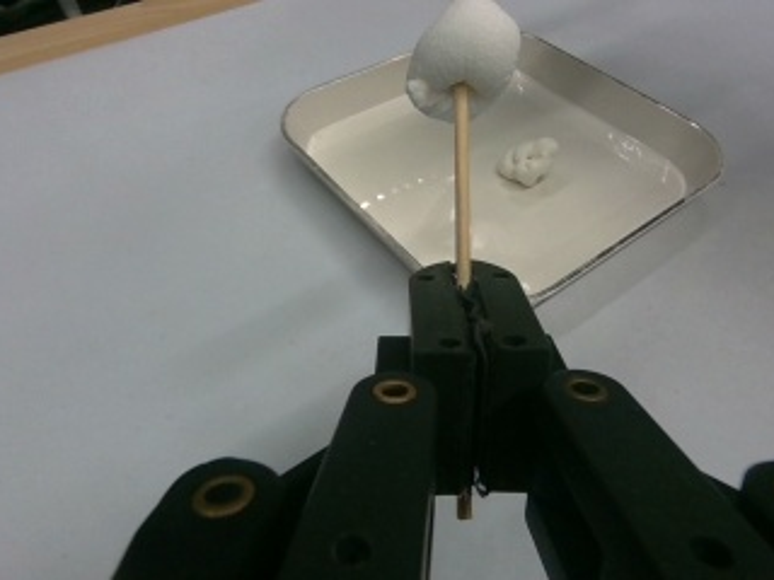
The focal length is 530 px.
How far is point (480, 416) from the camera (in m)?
0.08
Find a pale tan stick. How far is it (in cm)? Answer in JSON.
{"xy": [463, 238], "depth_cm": 11.3}
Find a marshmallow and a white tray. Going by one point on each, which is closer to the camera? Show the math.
Marshmallow: at (468, 47), depth ≈ 12.0 cm
White tray: at (637, 160), depth ≈ 23.9 cm
Comparison: 12.0 < 23.9
Closer to the camera: marshmallow
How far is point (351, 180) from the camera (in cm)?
22.8
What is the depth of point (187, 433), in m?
0.16
